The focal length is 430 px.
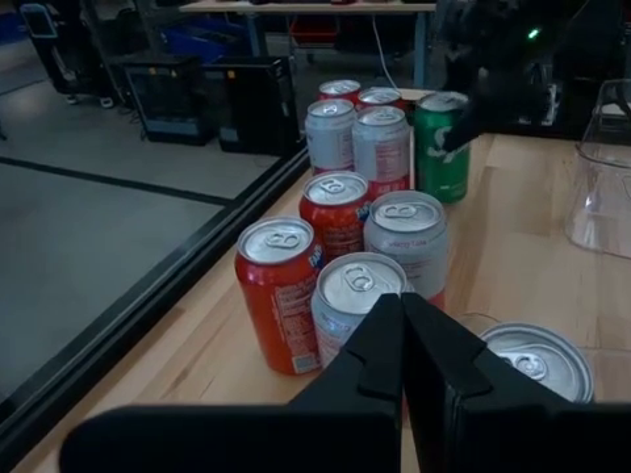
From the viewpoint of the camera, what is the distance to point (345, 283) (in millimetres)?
261

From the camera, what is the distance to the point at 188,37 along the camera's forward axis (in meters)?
3.213

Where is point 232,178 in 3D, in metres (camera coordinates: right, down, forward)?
(-0.477, -0.339, 2.528)

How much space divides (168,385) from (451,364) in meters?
0.349

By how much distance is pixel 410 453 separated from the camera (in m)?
0.289

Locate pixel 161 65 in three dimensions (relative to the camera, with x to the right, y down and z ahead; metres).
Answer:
(-0.986, -1.104, 2.837)

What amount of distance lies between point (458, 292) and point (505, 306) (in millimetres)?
46

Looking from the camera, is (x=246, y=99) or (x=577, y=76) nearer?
(x=577, y=76)

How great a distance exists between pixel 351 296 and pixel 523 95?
0.249m

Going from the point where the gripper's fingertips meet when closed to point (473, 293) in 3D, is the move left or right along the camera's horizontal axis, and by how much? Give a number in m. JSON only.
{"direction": "right", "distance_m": 0.134}

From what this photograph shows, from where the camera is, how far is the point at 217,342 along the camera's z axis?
398mm

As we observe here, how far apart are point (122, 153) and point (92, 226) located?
0.908 m

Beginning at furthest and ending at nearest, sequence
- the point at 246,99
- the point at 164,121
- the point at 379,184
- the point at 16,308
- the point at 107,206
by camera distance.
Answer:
the point at 164,121
the point at 246,99
the point at 107,206
the point at 16,308
the point at 379,184

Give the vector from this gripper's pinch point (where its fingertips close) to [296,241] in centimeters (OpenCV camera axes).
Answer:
(-3.3, -1.7, 19.4)

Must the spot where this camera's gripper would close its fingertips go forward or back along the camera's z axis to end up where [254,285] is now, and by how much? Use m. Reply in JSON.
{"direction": "forward", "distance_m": 0.189}

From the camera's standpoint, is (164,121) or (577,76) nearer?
(577,76)

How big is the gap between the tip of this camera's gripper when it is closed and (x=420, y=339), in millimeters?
30

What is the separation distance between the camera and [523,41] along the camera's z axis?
1.247ft

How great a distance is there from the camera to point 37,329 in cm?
171.6

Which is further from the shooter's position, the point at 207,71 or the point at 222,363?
the point at 207,71

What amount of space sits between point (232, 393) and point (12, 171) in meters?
3.283

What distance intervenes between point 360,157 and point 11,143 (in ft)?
12.295

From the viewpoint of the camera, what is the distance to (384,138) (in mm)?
453

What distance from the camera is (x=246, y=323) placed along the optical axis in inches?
16.20

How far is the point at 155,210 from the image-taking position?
2333mm

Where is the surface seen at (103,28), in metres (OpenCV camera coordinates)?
(-1.686, -1.666, 3.559)

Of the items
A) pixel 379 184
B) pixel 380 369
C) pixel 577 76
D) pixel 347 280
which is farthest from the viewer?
pixel 577 76
